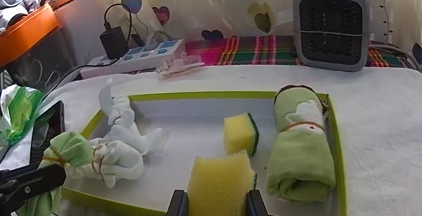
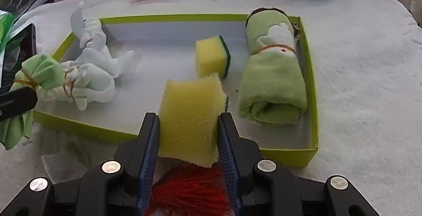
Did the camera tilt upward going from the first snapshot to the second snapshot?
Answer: No.
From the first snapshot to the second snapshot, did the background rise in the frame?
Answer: Yes.
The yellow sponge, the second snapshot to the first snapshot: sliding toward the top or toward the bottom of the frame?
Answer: Toward the bottom.
